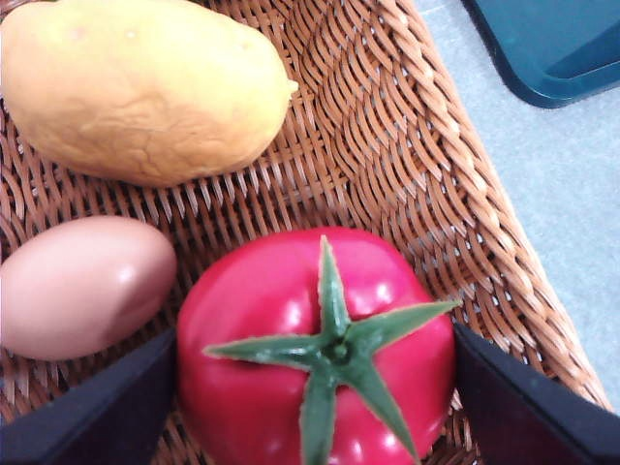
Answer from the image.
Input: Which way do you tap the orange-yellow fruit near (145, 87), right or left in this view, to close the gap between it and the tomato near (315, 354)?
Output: right
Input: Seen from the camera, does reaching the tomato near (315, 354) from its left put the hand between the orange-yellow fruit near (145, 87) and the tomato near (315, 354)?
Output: yes
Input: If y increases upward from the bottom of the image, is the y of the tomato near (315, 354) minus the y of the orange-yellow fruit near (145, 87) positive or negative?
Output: negative
